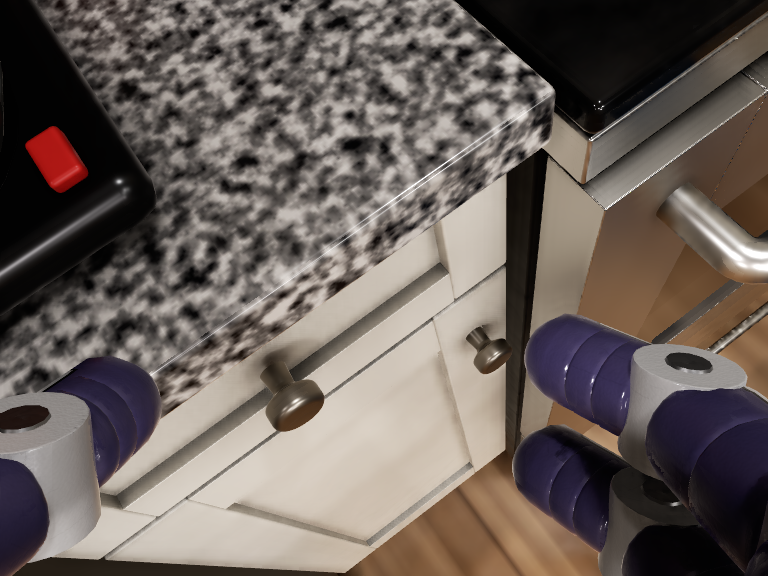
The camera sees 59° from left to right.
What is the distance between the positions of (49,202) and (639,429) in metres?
0.191

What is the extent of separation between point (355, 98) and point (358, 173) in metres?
0.033

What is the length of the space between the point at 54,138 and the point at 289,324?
99 millimetres

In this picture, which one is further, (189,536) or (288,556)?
(288,556)

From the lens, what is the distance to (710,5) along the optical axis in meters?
0.243

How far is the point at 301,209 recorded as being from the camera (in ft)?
0.768

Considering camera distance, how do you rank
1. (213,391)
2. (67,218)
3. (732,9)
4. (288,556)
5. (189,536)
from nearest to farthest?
(67,218)
(732,9)
(213,391)
(189,536)
(288,556)

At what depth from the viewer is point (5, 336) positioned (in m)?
0.233

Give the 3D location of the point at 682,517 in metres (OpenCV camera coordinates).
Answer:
(0.046, 0.035, 0.104)

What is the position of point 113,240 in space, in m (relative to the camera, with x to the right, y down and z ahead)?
(-0.097, -0.017, 0.242)

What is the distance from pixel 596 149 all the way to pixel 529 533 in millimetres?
893

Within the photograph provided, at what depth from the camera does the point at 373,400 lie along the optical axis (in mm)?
483

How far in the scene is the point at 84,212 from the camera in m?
0.215

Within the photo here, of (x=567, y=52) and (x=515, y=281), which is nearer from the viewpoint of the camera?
(x=567, y=52)

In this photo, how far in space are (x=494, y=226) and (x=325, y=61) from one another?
13.8 centimetres

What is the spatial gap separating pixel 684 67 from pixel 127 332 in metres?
0.220

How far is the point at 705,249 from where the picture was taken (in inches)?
12.42

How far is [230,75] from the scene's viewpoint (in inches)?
10.41

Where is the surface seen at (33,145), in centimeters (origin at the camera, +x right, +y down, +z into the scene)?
(-11.1, -4.5, 21.2)

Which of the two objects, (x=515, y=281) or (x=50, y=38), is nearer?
(x=50, y=38)

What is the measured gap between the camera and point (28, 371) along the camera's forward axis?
8.91 inches

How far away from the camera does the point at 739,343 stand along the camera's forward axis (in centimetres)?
109.1

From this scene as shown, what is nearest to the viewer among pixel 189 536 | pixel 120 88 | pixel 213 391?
pixel 120 88
